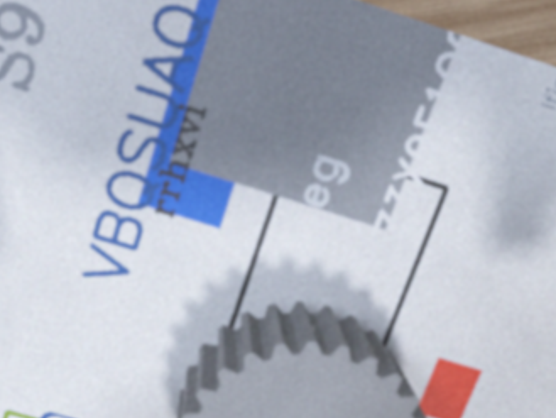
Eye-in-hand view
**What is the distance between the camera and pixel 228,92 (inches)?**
About 5.4 inches.

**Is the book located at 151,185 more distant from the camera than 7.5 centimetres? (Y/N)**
Y

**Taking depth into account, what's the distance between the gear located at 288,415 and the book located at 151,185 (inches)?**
approx 2.0 inches

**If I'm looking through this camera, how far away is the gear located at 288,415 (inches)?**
5.1 inches from the camera.

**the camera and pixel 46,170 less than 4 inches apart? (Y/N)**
N

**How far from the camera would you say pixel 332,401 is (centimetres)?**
13.0 centimetres from the camera.

